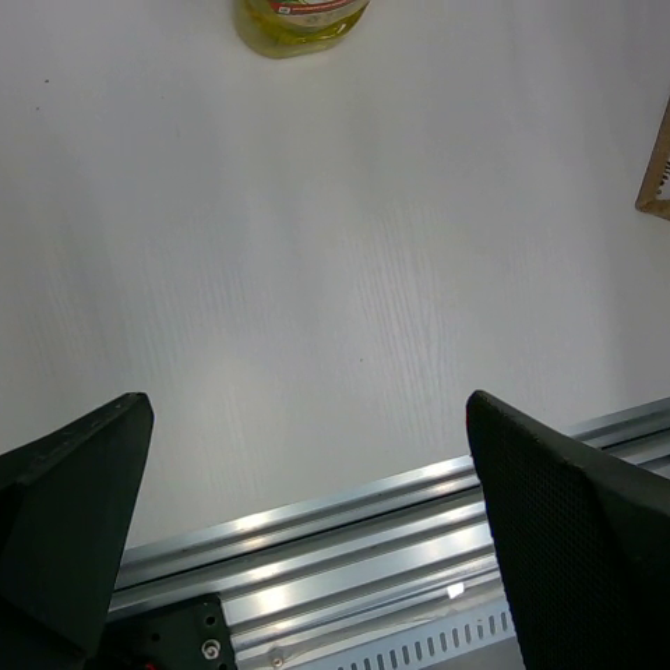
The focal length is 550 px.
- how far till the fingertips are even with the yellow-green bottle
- About 264 millimetres along the axis.
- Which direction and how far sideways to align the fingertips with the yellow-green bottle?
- Close to 14 millimetres left.
